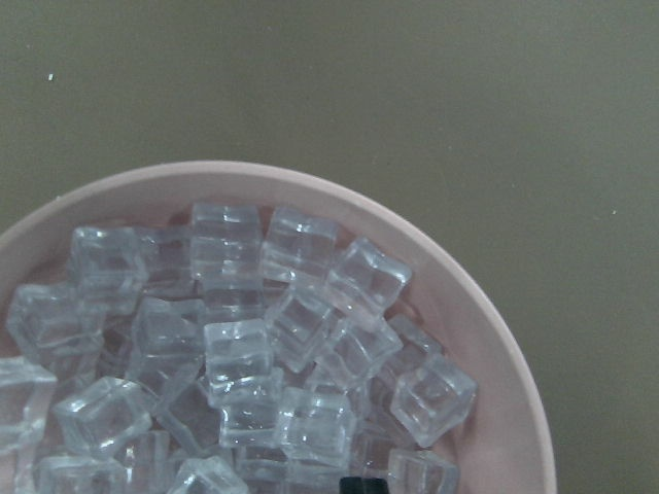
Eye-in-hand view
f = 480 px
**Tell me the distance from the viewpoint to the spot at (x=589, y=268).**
23.9 cm

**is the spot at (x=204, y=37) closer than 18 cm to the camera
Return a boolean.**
false

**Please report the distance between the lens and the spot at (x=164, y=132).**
23.8 cm

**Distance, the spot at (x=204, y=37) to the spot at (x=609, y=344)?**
25.3 cm

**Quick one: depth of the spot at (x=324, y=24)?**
24.0 cm

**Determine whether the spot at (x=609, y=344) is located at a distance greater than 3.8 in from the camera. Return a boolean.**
true

